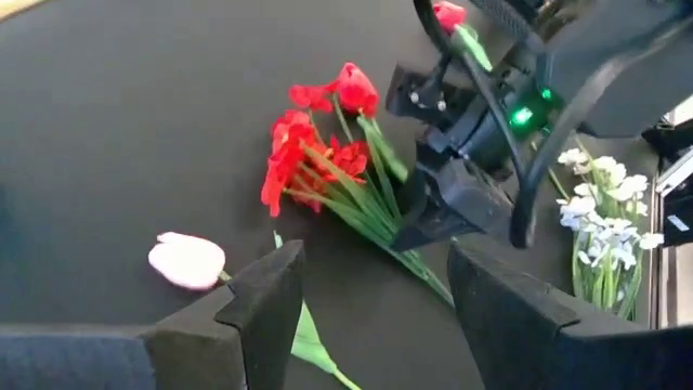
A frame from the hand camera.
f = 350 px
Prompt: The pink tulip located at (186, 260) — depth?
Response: 0.227 m or so.

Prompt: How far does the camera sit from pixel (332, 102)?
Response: Roughly 0.332 m.

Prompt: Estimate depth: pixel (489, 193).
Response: 0.194 m.

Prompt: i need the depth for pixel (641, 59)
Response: Somewhere near 0.149 m.

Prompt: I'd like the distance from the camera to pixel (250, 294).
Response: Around 0.070 m.

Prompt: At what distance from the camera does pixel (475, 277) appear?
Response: Somewhere near 0.086 m.

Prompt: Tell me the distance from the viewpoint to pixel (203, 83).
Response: I'd estimate 0.306 m.

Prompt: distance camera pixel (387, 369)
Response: It's roughly 0.282 m from the lens.

